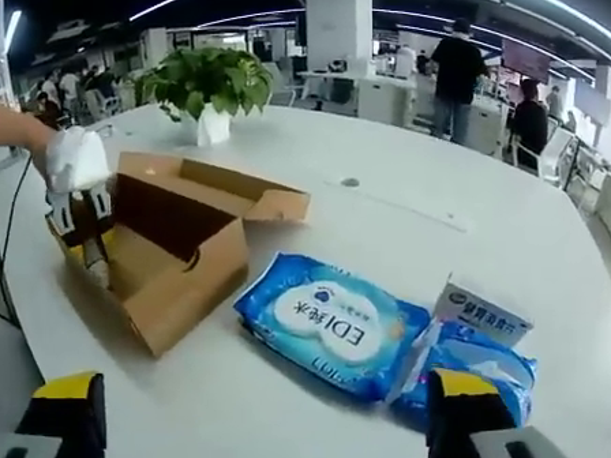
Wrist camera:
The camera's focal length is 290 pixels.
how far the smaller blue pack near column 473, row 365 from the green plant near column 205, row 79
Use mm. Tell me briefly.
I get 776 millimetres.
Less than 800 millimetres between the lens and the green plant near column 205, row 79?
Yes
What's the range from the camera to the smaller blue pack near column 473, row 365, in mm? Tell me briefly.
Its depth is about 193 millimetres.
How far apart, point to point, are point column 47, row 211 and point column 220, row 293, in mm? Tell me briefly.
approx 567 millimetres
